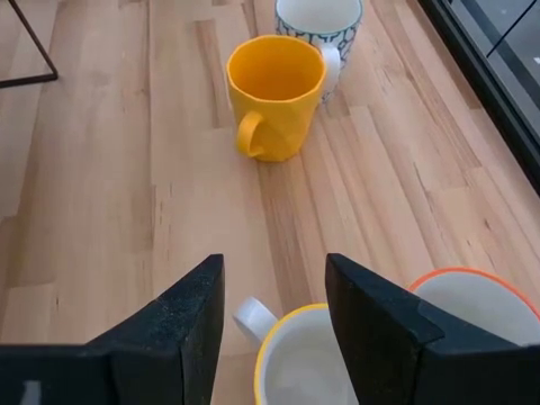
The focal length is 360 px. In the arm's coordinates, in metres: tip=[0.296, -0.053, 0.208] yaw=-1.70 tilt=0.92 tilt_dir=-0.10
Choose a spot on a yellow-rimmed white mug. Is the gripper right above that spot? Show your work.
Yellow-rimmed white mug: at (300, 371)
Where the gripper would land: (274, 342)
Error right in the picture ~ 0.019 m
Error up in the picture ~ -0.009 m
Picture right, in the arm's axes = (cos(yaw), sin(yaw)) = (cos(-1.70), sin(-1.70)) = (-0.129, -0.992)
Picture up, in the arm's axes = (-sin(yaw), cos(yaw)) = (0.992, -0.129)
Move = error right * picture right + error up * picture up = 0.019 * (-0.129, -0.992) + (-0.009) * (0.992, -0.129) = (-0.011, -0.018) m
New position = tip + move = (0.296, -0.053) + (-0.011, -0.018) = (0.285, -0.071) m
Distance to move = sqrt((-0.011)**2 + (-0.018)**2) = 0.021 m
Lined up (within 0.02 m)? 0.021 >= 0.02, so no
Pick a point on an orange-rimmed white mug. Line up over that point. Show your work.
Orange-rimmed white mug: at (464, 290)
Where the gripper would land: (274, 342)
Error right in the picture ~ 0.121 m
Error up in the picture ~ 0.033 m
Picture right, in the arm's axes = (cos(yaw), sin(yaw)) = (cos(-1.70), sin(-1.70)) = (-0.129, -0.992)
Picture up, in the arm's axes = (-sin(yaw), cos(yaw)) = (0.992, -0.129)
Move = error right * picture right + error up * picture up = 0.121 * (-0.129, -0.992) + 0.033 * (0.992, -0.129) = (0.017, -0.124) m
New position = tip + move = (0.296, -0.053) + (0.017, -0.124) = (0.313, -0.177) m
Distance to move = sqrt(0.017**2 + (-0.124)**2) = 0.125 m
Lined up before moving (within 0.02 m)? 0.125 >= 0.02, so no
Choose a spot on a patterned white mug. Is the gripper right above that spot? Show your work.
Patterned white mug: at (321, 21)
Where the gripper would land: (274, 342)
Error right in the picture ~ 0.055 m
Error up in the picture ~ 0.298 m
Picture right, in the arm's axes = (cos(yaw), sin(yaw)) = (cos(-1.70), sin(-1.70)) = (-0.129, -0.992)
Picture up, in the arm's axes = (-sin(yaw), cos(yaw)) = (0.992, -0.129)
Move = error right * picture right + error up * picture up = 0.055 * (-0.129, -0.992) + 0.298 * (0.992, -0.129) = (0.289, -0.093) m
New position = tip + move = (0.296, -0.053) + (0.289, -0.093) = (0.585, -0.146) m
Distance to move = sqrt(0.289**2 + (-0.093)**2) = 0.304 m
Lined up (within 0.02 m)? 0.304 >= 0.02, so no
